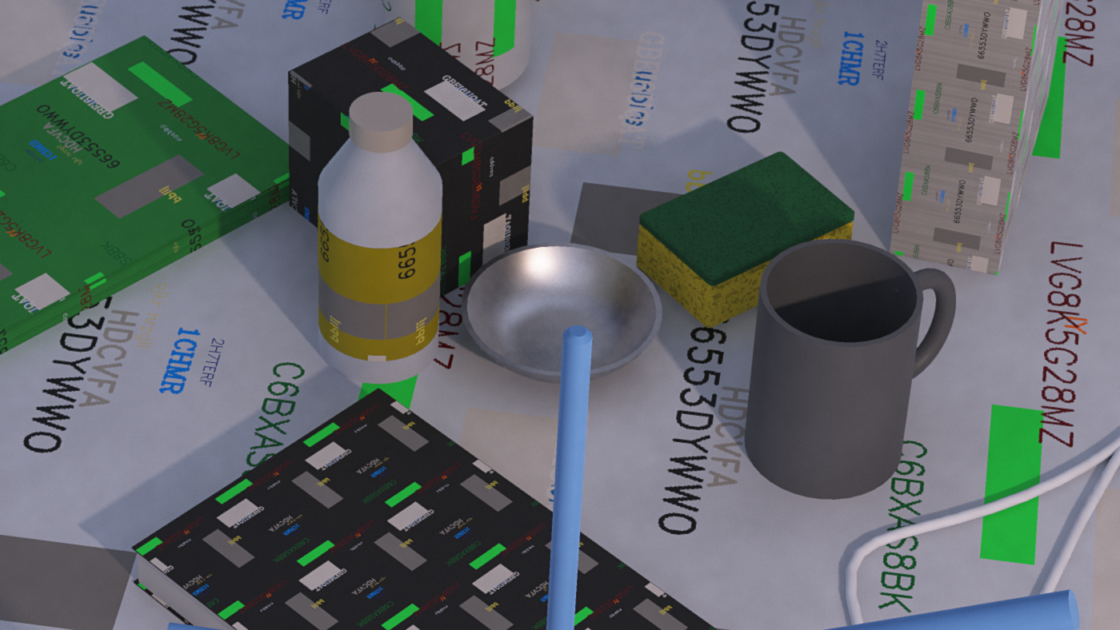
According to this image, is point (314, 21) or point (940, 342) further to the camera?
point (314, 21)

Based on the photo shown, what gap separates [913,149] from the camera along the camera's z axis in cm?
186.1

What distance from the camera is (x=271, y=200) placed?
1.911 m

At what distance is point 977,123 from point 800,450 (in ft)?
0.667

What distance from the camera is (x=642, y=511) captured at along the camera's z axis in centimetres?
176.1

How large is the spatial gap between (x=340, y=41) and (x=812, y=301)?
36.9 cm

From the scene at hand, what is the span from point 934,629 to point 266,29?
0.862 meters

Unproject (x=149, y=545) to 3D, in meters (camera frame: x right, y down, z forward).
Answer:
(-0.188, 0.106, 1.698)

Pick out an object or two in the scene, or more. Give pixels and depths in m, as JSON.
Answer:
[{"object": "mug", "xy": [835, 389], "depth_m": 1.725}, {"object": "bowl", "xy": [556, 298], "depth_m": 1.865}]

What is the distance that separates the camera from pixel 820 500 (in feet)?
5.813

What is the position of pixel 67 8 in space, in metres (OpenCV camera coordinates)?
(-0.270, -0.169, 2.036)

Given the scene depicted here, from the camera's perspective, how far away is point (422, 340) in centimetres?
181.4

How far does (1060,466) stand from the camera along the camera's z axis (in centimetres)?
179.6

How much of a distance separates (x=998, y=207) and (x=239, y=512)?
0.426 meters

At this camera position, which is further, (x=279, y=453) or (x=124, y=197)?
(x=124, y=197)

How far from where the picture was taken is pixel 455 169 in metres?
1.820

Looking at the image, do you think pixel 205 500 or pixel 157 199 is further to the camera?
pixel 157 199

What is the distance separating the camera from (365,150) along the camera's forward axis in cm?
174.6
